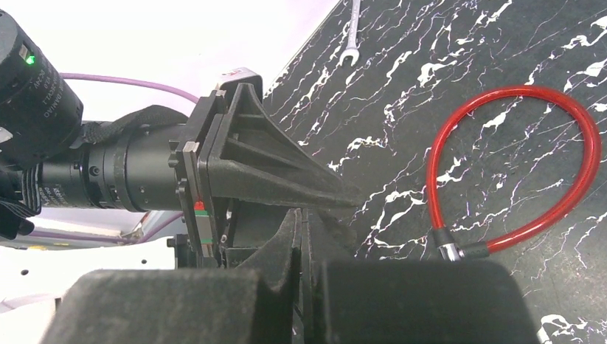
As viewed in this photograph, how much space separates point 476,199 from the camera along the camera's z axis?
15.13 inches

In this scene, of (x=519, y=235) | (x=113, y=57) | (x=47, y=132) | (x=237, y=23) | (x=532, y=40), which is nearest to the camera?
(x=47, y=132)

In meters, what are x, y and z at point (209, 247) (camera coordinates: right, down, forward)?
(-0.055, 0.044, 0.186)

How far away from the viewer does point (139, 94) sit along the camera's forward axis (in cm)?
58.9

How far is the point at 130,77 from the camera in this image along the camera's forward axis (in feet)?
1.852

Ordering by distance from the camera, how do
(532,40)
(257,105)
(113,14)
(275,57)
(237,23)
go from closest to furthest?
(257,105)
(532,40)
(113,14)
(237,23)
(275,57)

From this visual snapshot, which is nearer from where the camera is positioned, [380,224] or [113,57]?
[380,224]

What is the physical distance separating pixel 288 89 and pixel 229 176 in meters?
0.496

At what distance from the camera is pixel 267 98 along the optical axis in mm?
653

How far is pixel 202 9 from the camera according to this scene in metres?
0.557

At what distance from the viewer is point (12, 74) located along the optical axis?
13.4cm

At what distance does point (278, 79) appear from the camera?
652mm

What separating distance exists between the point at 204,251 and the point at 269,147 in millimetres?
73

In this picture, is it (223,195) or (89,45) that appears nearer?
(223,195)

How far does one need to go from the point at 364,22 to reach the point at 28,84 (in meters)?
0.537

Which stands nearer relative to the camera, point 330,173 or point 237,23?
point 330,173

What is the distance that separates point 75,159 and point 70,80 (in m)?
0.439

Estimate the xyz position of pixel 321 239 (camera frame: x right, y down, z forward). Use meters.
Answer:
(0.006, 0.021, 0.101)

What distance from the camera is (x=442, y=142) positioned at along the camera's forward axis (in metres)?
0.422

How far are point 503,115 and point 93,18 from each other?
59.8 cm

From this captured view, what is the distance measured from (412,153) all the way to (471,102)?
0.099 m

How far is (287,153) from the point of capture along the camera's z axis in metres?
0.194

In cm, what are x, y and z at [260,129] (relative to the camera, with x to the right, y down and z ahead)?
(-2.7, -2.7, 20.5)
